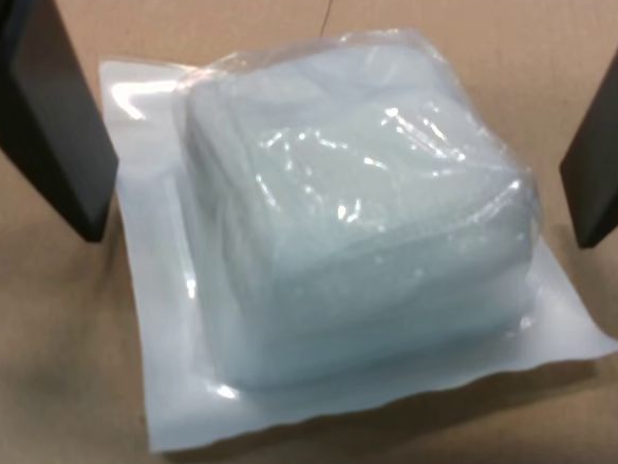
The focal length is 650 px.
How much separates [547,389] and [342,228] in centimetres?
4.6

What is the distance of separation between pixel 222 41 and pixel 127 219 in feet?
0.210

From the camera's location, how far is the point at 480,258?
9.5cm

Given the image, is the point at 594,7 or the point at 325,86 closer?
the point at 325,86

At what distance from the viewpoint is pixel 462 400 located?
0.105 m

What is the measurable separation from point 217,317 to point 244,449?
0.81 inches

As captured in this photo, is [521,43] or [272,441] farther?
[521,43]

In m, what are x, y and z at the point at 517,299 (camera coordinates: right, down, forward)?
(0.033, 0.011, 0.104)

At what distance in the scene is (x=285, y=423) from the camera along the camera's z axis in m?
0.100

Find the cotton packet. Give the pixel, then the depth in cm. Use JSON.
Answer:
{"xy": [345, 240], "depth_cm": 9.1}

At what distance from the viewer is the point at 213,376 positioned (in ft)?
0.336

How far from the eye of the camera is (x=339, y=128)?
104 mm

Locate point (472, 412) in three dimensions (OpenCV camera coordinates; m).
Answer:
(0.026, 0.029, 0.104)

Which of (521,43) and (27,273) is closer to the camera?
(27,273)

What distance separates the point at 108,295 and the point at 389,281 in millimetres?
53

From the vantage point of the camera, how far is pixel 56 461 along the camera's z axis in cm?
9.8

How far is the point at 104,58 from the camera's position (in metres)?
0.154

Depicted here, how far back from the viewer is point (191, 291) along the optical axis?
0.110 m
